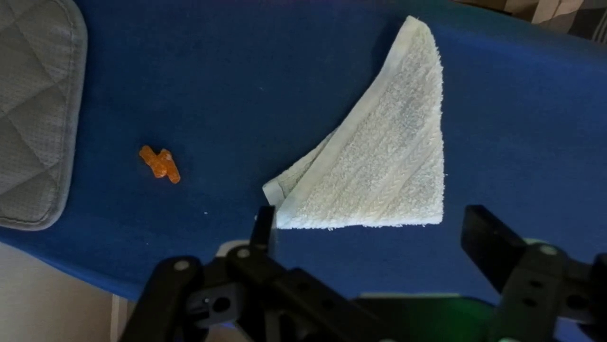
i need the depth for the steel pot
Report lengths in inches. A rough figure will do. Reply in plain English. The camera can't see the steel pot from here.
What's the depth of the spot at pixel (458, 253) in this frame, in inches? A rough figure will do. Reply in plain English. Looks like 13 inches.
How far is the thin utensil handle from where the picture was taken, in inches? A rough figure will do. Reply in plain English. I don't see any thin utensil handle in this image.
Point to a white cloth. (379, 162)
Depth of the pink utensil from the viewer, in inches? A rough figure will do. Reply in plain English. I can't answer that: there isn't a pink utensil in the photo.
